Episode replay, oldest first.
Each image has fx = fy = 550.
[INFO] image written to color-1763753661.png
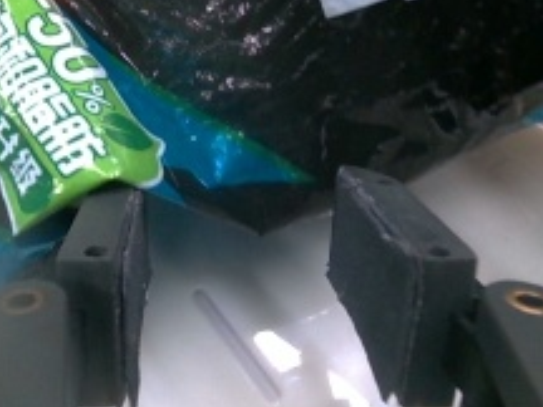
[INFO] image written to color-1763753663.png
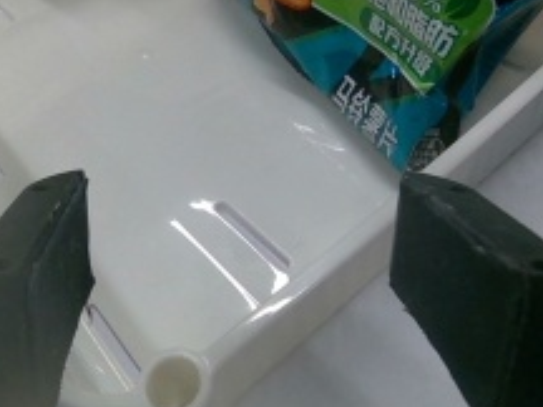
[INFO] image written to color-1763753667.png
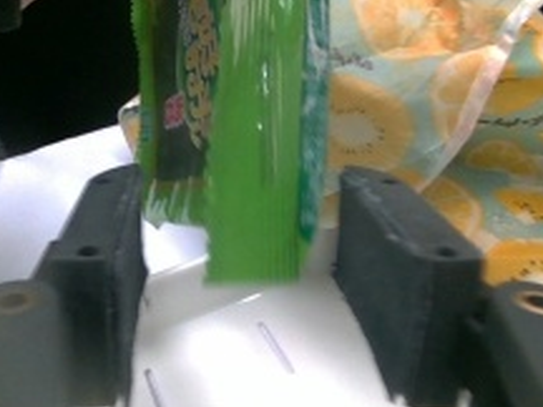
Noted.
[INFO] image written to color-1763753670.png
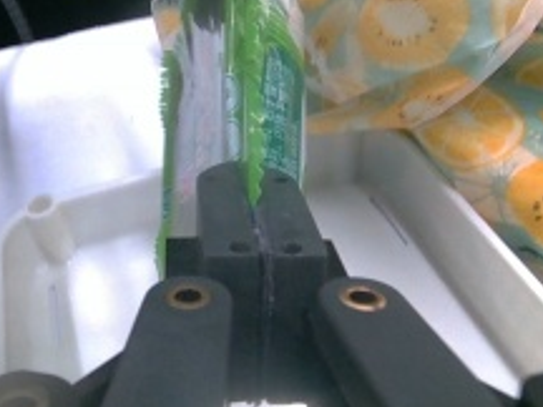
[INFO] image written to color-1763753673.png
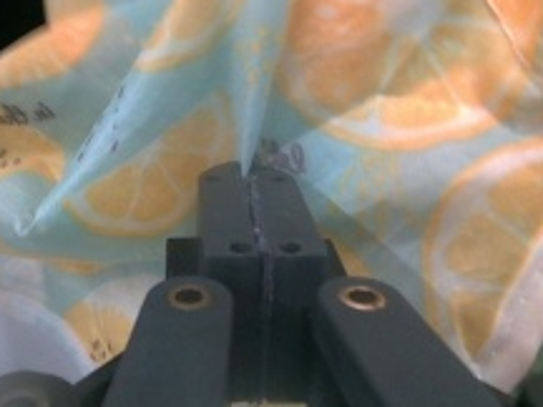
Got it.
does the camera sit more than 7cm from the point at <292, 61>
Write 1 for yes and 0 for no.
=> 1
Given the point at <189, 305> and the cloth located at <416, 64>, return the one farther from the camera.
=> the cloth located at <416, 64>
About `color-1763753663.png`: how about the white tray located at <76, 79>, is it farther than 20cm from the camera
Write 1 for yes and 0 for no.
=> 1
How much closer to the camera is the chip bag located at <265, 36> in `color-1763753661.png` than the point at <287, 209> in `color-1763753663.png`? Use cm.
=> 9.4cm
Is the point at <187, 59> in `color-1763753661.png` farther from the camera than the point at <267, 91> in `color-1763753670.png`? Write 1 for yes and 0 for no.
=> 0
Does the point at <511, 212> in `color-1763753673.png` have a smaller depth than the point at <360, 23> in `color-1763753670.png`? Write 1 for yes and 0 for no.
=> 1
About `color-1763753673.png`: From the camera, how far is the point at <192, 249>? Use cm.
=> 10.0cm
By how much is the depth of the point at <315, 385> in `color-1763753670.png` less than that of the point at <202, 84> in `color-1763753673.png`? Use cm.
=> 6.2cm
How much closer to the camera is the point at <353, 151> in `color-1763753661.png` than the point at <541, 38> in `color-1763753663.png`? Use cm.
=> 9.9cm
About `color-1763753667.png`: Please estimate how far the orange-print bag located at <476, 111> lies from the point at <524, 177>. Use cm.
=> 6.7cm
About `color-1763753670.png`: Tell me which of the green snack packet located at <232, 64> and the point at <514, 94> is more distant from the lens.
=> the point at <514, 94>
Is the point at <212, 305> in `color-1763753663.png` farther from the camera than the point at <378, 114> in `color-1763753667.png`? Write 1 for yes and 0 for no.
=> 0
